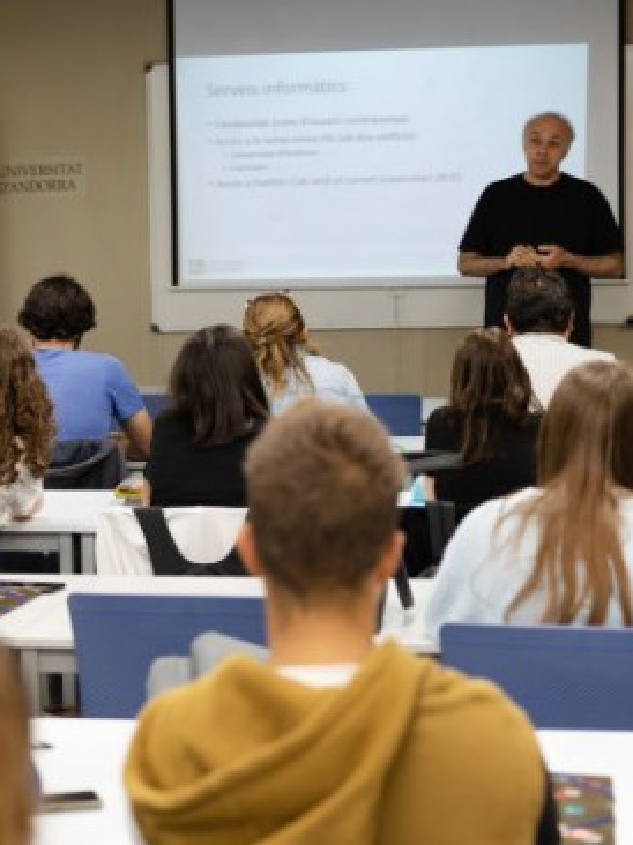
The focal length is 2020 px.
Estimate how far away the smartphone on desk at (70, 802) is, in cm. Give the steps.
Edges: (39, 803), (101, 799)
Physical size: about 8.3 cm
Apparent size = sqrt((101 - 39)^2 + (803 - 799)^2) = 62 px
Depth = focal length * physical size / apparent size = 2020 * 8.3 / 62 = 270.4 cm
